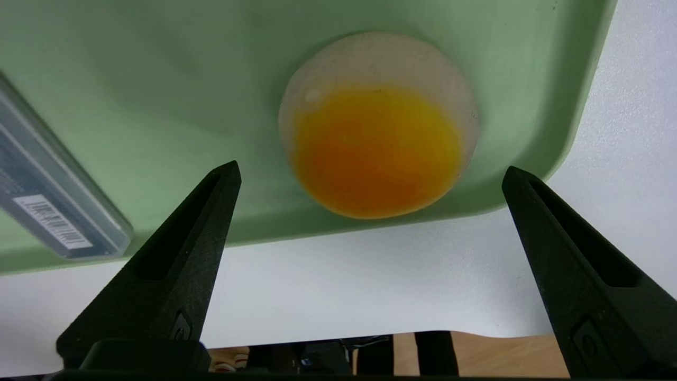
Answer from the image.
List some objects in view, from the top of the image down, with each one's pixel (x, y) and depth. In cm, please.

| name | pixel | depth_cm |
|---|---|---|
| green tray | [149, 98] | 12.7 |
| white and orange ball | [374, 125] | 9.9 |
| clear plastic box | [43, 187] | 13.8 |

